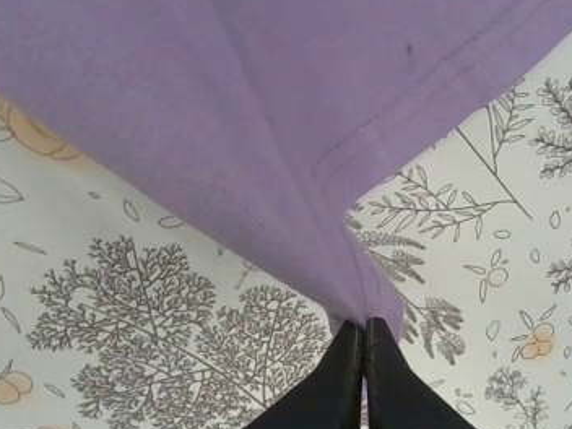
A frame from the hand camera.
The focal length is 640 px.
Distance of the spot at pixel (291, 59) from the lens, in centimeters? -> Looks like 18.6 cm.
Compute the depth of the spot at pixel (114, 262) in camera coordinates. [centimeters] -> Somewhere near 20.7 cm.
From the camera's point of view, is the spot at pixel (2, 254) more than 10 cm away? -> yes
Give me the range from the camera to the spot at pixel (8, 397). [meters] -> 0.223 m.
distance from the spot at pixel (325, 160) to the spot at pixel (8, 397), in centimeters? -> It comes to 13.3 cm.
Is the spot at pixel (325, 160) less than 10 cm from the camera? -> no
